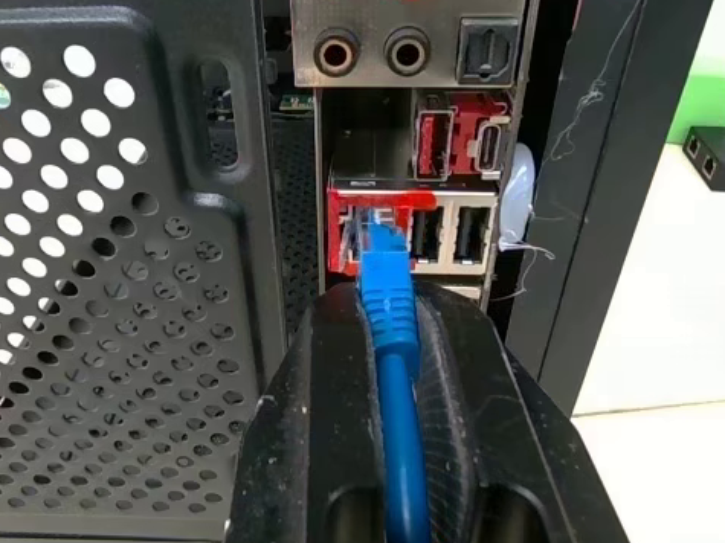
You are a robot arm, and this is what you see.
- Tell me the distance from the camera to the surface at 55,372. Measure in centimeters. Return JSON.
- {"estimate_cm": 13.9}
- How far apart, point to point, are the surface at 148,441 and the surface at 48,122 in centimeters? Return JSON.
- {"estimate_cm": 8.8}
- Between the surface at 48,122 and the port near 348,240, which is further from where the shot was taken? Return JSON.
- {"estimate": "port near 348,240"}
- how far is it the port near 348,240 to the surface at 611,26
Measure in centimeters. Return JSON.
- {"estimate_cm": 6.0}
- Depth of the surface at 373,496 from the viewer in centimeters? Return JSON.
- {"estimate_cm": 5.8}
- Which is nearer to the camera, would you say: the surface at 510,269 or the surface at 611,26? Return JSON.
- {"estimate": "surface at 611,26"}
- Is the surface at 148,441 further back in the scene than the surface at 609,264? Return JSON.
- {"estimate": true}
